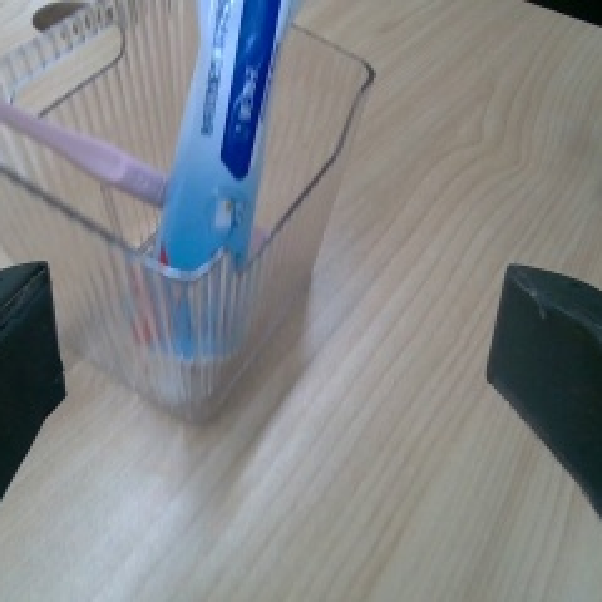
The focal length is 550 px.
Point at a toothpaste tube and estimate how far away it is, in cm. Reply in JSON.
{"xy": [211, 186], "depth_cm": 16.8}
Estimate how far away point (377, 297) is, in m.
0.26
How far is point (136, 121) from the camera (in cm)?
22.6
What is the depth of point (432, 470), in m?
0.21
